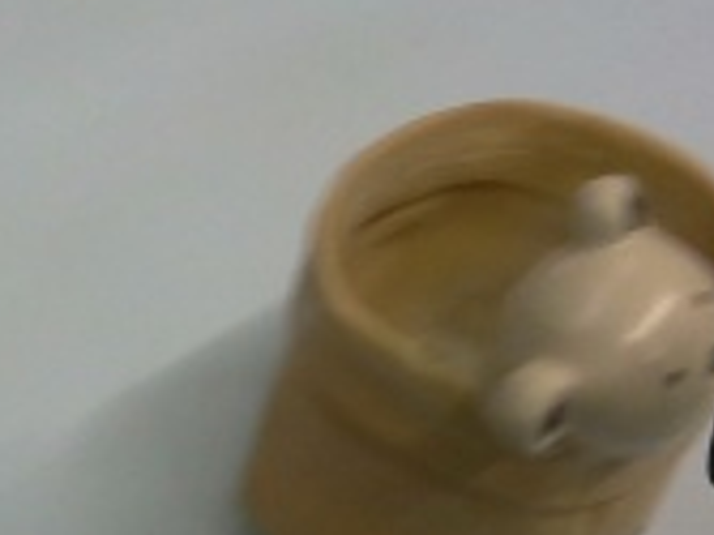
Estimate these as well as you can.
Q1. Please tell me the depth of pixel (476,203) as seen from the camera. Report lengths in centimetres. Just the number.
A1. 19.0

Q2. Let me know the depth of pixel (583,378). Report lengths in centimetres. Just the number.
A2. 11.6

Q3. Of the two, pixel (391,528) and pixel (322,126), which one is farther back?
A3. pixel (322,126)

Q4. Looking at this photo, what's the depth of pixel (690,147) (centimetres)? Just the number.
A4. 31.6

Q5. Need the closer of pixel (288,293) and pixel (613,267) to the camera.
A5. pixel (613,267)

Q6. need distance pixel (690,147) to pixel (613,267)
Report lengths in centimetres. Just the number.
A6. 21.2

